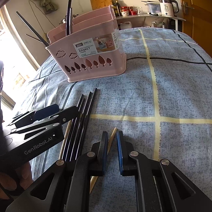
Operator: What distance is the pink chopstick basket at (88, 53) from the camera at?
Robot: 169 millimeters
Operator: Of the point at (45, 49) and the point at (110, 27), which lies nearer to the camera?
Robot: the point at (110, 27)
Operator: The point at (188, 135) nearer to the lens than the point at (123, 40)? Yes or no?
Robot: yes
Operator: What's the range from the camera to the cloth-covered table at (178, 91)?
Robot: 129 millimeters
